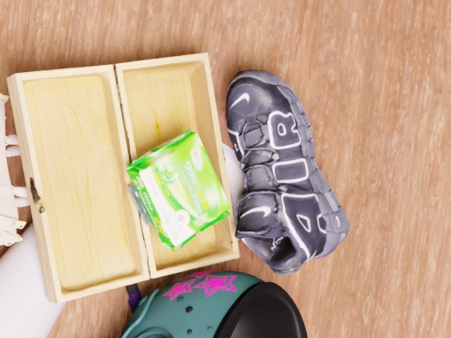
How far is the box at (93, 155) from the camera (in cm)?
93.3
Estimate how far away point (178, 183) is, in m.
0.906
